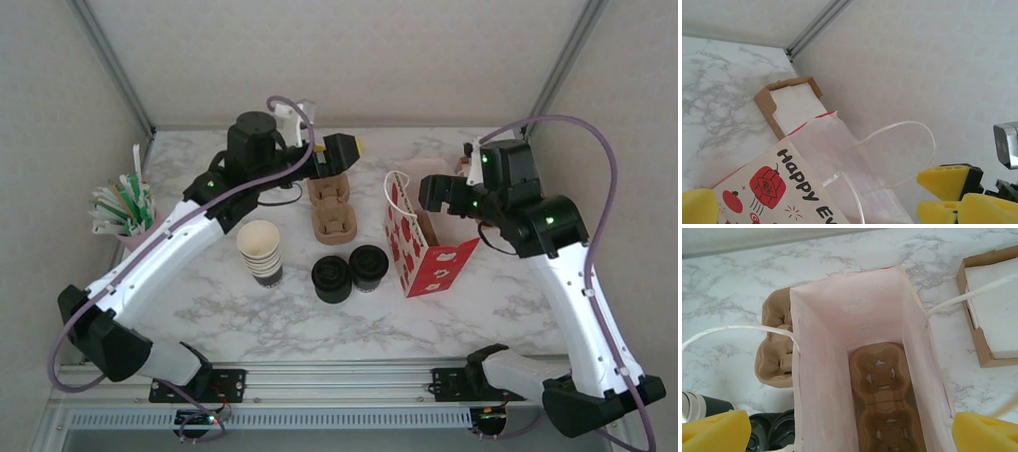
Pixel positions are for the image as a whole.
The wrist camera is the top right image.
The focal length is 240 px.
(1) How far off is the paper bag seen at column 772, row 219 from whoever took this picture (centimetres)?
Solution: 29.9 cm
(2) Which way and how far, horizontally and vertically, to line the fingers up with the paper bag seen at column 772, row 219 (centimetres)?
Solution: left: 8.2 cm; down: 17.3 cm
